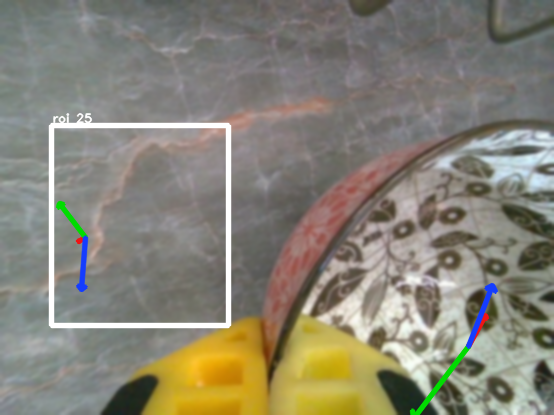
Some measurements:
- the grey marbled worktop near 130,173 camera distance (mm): 115
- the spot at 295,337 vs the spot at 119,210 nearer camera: spot at 295,337
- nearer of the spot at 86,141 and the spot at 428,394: spot at 86,141
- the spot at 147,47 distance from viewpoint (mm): 114
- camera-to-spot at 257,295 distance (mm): 134
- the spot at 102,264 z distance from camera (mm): 114
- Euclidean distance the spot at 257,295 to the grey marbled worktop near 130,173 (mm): 65
